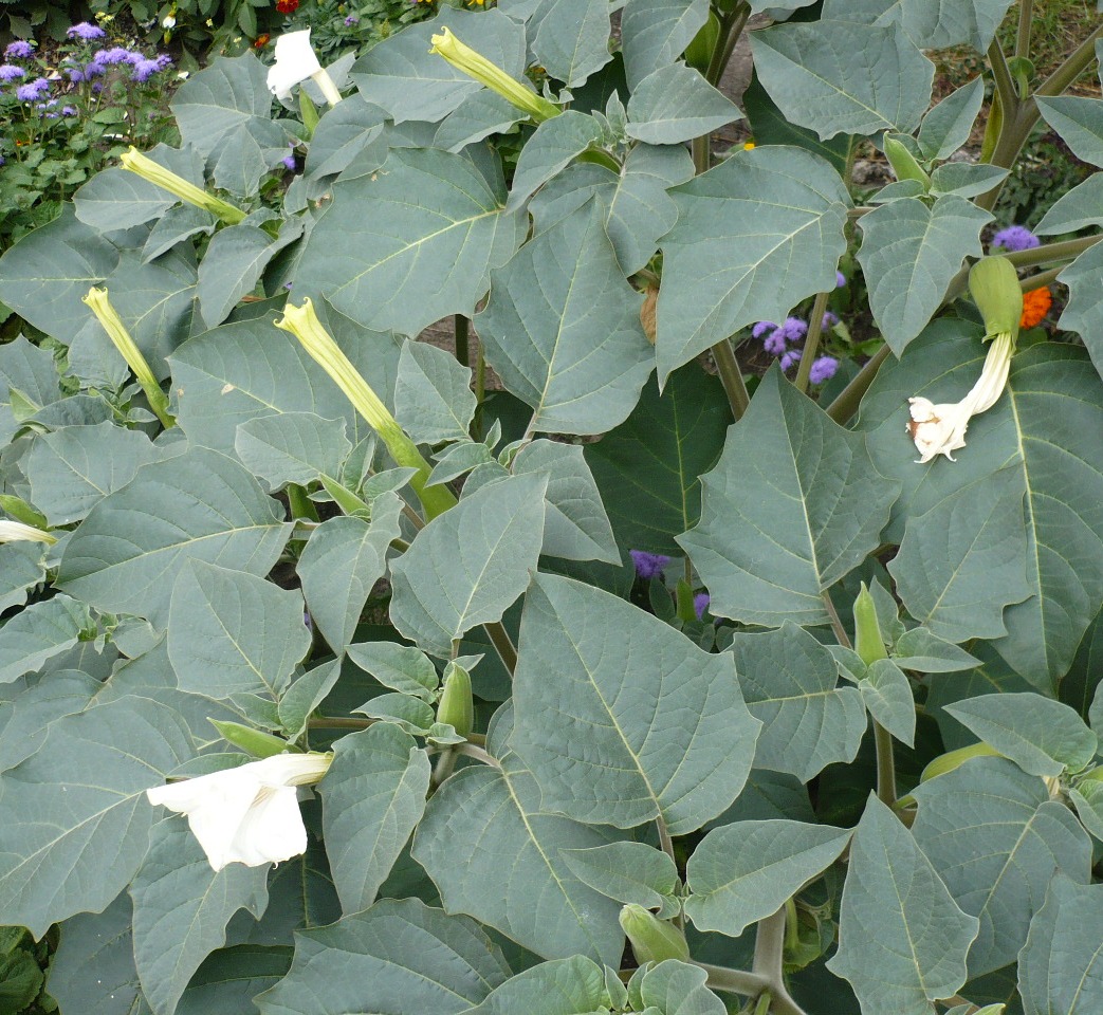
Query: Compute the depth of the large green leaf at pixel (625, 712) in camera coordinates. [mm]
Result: 776mm
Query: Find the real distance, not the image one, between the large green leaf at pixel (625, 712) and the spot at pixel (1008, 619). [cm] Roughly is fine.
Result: 22cm
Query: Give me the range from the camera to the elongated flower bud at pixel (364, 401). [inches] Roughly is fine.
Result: 34in
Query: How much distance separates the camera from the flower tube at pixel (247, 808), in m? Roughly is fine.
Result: 0.74m
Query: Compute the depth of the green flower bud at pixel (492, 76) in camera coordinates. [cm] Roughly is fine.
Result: 92cm
